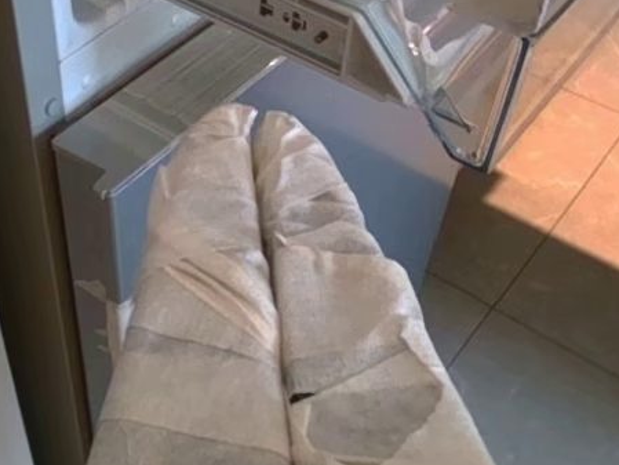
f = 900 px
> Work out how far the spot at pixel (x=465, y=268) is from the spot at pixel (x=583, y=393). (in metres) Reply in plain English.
In the real scene, the spot at pixel (x=465, y=268) and the spot at pixel (x=583, y=393) are separated by 0.270 metres, point to point.
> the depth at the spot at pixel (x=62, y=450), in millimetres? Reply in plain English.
From where the picture was taken, the spot at pixel (x=62, y=450) is about 758 millimetres away.
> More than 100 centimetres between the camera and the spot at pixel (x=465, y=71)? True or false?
False.
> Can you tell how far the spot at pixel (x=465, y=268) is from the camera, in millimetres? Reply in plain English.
The spot at pixel (x=465, y=268) lies at roughly 1549 millimetres from the camera.
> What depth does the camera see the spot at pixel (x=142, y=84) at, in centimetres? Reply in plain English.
In this image, the depth of the spot at pixel (x=142, y=84) is roughly 54.2 centimetres.
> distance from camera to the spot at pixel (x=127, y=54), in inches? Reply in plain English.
Relative to the camera, the spot at pixel (x=127, y=54) sits at a depth of 21.2 inches.
